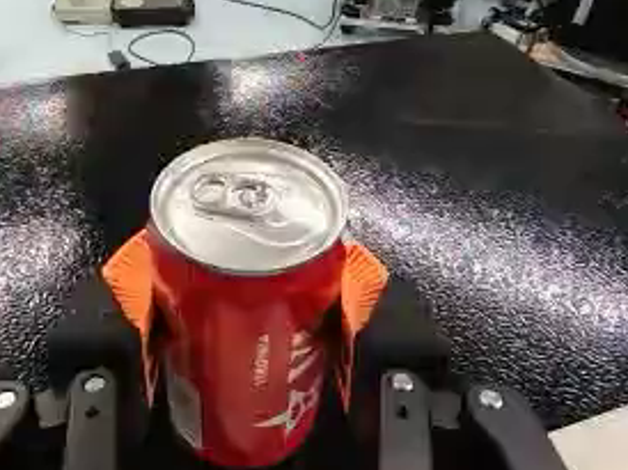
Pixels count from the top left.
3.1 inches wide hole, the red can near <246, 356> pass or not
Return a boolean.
True
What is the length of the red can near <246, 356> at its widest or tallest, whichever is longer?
About 4.6 inches
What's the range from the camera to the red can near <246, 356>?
About 6.5 inches
